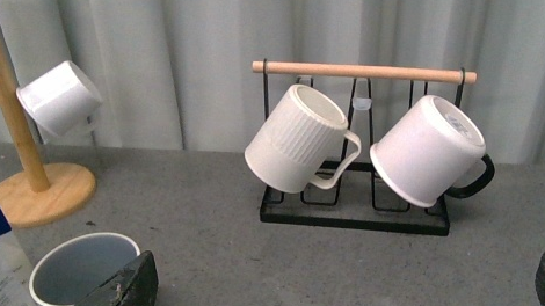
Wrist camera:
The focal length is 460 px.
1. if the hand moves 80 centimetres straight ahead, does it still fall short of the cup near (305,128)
no
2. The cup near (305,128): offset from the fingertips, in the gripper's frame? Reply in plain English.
In the end effector's own frame, reaching the cup near (305,128) takes a move of 0.4 centimetres left, 13.8 centimetres down and 34.8 centimetres forward.
